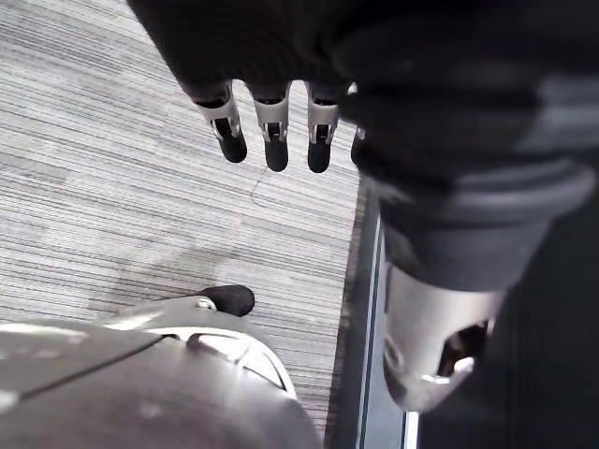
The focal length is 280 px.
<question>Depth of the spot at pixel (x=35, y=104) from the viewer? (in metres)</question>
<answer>About 0.498 m</answer>
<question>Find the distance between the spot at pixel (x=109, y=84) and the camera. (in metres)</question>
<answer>About 0.545 m</answer>
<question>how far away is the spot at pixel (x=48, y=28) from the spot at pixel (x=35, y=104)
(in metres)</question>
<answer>About 0.163 m</answer>
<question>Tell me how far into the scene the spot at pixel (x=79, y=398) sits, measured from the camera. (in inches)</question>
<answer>About 4.2 in</answer>
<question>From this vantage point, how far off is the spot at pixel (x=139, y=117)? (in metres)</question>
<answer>About 0.553 m</answer>
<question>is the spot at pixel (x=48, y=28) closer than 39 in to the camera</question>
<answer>Yep</answer>
